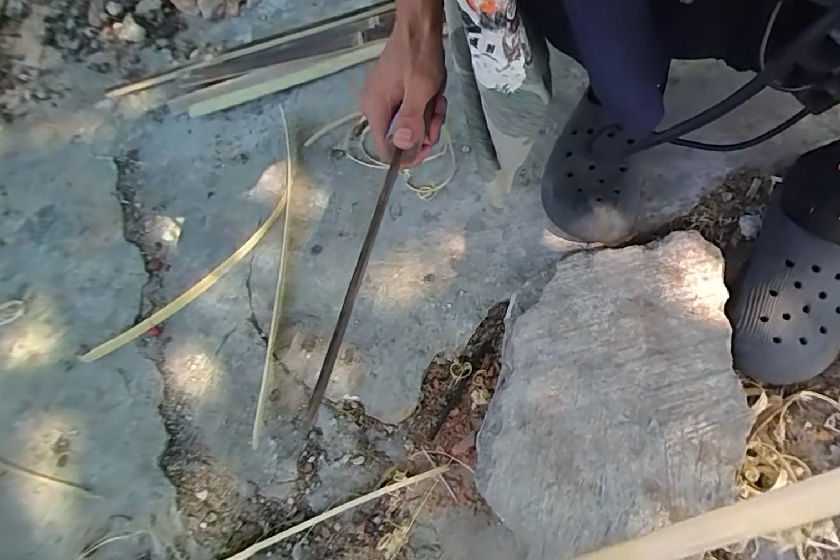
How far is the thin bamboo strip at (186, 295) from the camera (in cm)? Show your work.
Edges: (91, 361), (285, 206)
True size ~ 33.1 cm
Apparent size = sqrt((285 - 91)**2 + (361 - 206)**2) = 248 px
Focal length ~ 440 px
Distance from the camera = focal length * true size / apparent size = 440 * 33.1 / 248 = 58.7 cm
